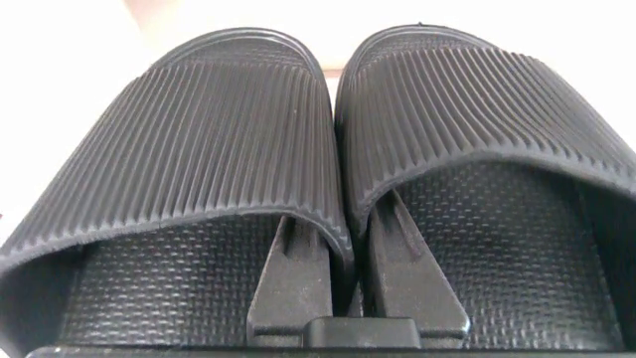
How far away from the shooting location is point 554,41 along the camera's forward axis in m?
0.46

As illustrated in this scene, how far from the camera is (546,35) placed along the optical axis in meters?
0.45

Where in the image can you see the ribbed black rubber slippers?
[238, 139]

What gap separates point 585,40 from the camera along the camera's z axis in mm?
467
